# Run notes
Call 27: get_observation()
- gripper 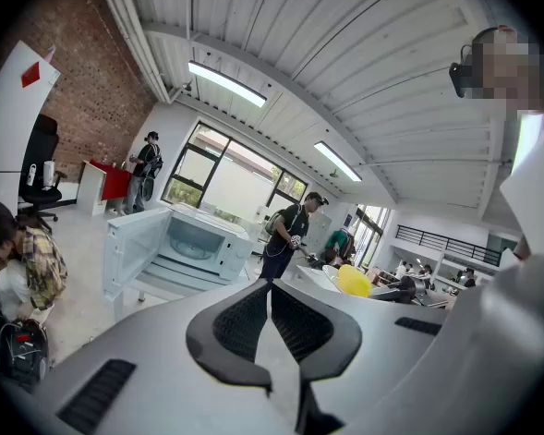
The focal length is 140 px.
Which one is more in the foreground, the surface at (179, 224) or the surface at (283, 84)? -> the surface at (179, 224)
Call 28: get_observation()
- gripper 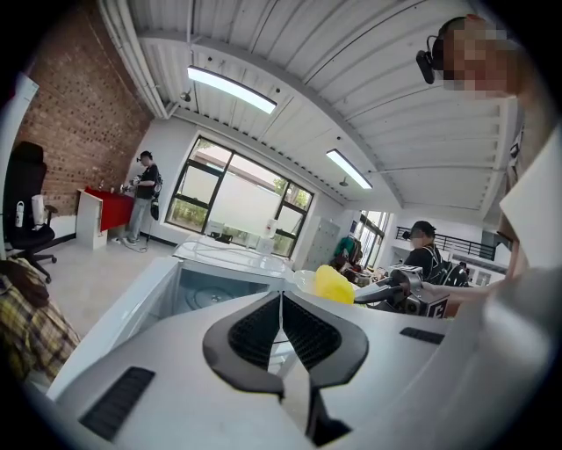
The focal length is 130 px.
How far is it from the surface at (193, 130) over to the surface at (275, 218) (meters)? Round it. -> 3.0 metres
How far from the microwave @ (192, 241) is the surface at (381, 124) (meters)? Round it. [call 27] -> 2.5 metres
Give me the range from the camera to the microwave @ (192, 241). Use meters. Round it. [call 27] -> 0.8 metres
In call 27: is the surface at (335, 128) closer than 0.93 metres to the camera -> no
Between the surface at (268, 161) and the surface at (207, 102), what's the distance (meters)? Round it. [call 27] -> 2.2 metres
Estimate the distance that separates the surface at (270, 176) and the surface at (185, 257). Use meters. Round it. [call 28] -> 3.5 metres
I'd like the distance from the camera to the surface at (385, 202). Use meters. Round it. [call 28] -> 3.1 metres
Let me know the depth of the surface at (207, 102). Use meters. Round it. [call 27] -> 2.5 metres
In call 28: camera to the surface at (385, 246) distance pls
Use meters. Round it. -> 6.0 metres
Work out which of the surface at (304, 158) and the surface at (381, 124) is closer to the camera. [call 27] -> the surface at (381, 124)
